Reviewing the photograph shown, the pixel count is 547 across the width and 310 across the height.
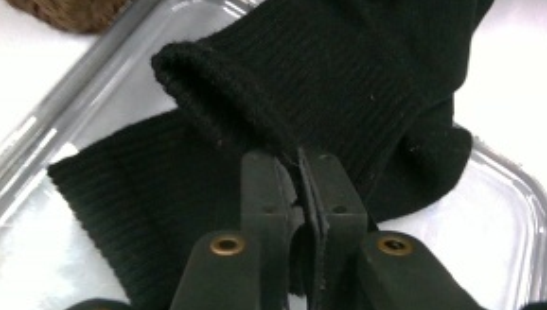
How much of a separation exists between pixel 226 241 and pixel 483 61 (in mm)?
194

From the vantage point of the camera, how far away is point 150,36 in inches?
6.30

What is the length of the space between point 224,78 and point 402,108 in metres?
0.062

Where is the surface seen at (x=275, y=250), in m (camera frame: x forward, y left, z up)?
(0.076, 0.000, -0.018)

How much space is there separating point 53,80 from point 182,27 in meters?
0.054

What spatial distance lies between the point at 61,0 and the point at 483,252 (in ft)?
0.608

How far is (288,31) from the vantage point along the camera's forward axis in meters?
0.134

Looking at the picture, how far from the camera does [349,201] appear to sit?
0.078 m

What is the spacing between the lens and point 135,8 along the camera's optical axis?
0.161 m

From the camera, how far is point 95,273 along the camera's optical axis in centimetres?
12.5

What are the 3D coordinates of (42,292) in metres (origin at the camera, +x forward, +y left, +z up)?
(0.119, 0.070, -0.041)

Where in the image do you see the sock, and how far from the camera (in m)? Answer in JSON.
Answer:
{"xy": [375, 50], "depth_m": 0.146}

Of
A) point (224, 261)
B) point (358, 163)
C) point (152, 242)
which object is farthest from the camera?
point (358, 163)

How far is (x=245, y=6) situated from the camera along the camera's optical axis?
178 millimetres

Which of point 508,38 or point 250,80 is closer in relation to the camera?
point 250,80

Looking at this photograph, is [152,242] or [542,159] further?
[542,159]

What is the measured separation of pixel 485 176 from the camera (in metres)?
0.186

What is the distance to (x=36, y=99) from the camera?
5.45 inches

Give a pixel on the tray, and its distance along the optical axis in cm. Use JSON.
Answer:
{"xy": [517, 203], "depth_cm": 18.7}
